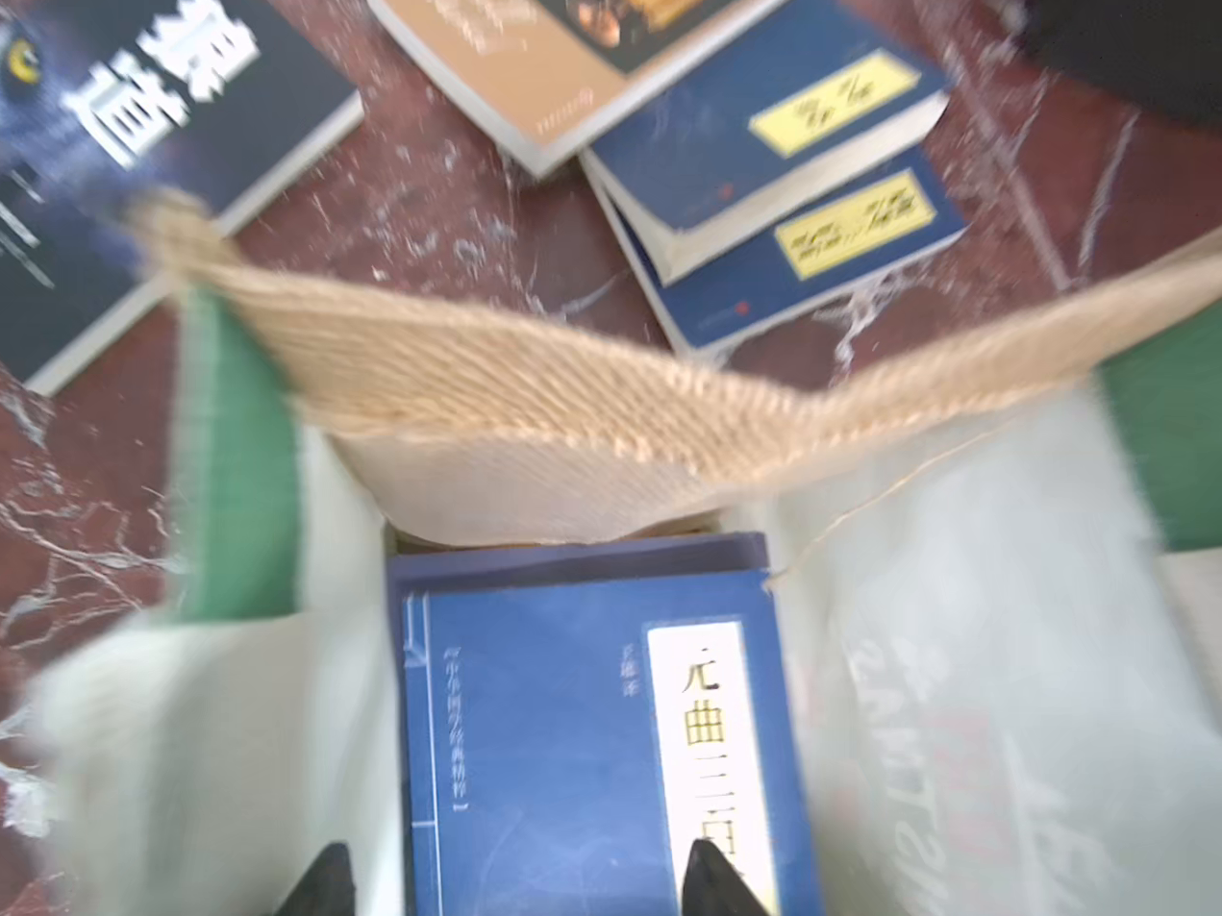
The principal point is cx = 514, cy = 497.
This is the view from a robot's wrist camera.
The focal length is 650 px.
<question>in camera coordinates (x right, y down, z forward), what is the position of the yellow label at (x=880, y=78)? use m.</question>
<answer>0.196, -0.214, 0.348</answer>
